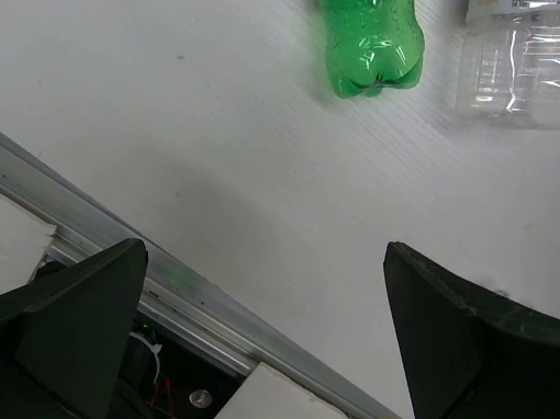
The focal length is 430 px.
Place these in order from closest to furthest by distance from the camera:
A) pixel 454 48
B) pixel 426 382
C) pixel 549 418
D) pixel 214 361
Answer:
pixel 549 418 → pixel 426 382 → pixel 454 48 → pixel 214 361

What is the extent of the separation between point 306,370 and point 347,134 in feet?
0.703

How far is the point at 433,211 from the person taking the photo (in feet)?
1.128

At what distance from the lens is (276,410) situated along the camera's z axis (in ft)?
1.299

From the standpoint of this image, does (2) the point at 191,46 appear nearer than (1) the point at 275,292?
Yes

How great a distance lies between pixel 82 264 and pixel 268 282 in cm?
25.7

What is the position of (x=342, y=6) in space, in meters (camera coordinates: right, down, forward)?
(0.037, -0.121, 0.253)

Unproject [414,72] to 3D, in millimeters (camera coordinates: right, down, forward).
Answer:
(83, -85, 264)

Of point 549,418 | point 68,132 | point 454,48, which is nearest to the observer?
point 549,418

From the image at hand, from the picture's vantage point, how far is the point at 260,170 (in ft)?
1.107

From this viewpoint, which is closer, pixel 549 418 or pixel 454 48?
pixel 549 418

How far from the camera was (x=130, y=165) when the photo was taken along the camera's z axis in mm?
338

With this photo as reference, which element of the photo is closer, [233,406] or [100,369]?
[100,369]

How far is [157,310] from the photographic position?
37.8 cm

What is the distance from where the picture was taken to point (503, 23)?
0.255 metres

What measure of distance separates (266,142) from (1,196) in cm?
21.8

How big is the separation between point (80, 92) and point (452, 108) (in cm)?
28.1

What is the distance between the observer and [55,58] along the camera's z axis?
12.44 inches

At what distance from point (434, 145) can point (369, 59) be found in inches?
4.17

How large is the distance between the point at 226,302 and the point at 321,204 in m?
0.120

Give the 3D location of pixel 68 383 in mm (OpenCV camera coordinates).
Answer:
(-48, 40, 98)

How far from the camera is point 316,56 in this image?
1.024 ft

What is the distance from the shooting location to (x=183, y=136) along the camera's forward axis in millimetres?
331
